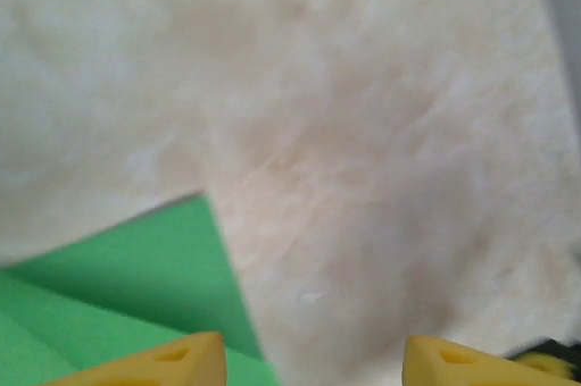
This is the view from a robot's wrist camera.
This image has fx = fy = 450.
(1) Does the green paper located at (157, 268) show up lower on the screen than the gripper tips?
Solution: No.
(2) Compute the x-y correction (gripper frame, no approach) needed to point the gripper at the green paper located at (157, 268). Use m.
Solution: Left: 0.062 metres; down: 0.032 metres.
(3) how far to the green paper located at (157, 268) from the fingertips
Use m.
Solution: 0.103 metres.
